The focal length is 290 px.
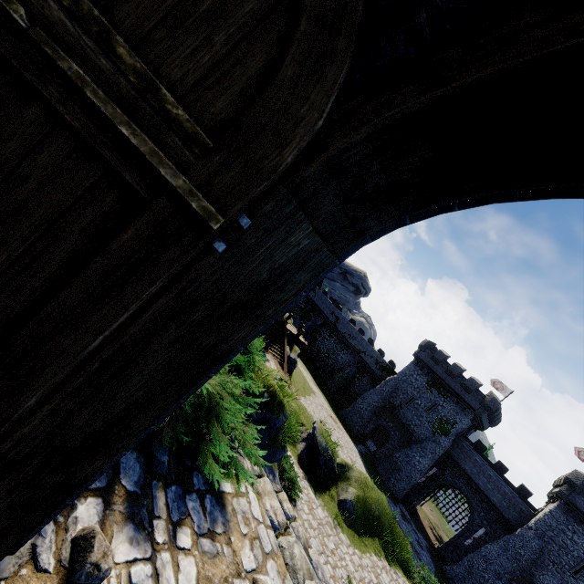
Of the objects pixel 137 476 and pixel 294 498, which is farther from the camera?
pixel 294 498

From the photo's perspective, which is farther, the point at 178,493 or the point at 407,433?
the point at 407,433

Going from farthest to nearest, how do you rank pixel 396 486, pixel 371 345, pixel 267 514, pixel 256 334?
pixel 371 345 > pixel 396 486 > pixel 267 514 > pixel 256 334

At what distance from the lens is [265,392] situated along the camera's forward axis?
8.19 metres

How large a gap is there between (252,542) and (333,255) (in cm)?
330

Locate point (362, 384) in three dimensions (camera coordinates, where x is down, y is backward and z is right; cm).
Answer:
(1533, -4834, 1171)

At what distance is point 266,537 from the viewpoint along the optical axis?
325 centimetres

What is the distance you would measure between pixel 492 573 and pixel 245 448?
40898mm

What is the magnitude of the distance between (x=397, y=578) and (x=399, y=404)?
29418 mm

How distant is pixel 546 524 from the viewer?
1133 inches

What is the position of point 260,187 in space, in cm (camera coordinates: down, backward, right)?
(-24, -67, -7)

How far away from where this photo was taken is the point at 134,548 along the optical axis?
1.87 meters

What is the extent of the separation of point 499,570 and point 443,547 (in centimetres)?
661

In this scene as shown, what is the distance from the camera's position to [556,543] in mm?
27859

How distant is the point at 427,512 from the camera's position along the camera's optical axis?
2045 inches

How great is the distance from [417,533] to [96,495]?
42392 millimetres

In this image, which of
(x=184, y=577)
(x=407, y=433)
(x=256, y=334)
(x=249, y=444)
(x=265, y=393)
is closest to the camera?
(x=256, y=334)

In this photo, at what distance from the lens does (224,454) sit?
2.69 meters

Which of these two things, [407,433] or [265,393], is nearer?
[265,393]

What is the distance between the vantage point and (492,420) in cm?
3897

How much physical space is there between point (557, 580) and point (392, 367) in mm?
28476

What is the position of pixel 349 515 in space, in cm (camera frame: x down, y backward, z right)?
(1070, -1400, 273)

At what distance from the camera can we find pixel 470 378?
3744cm
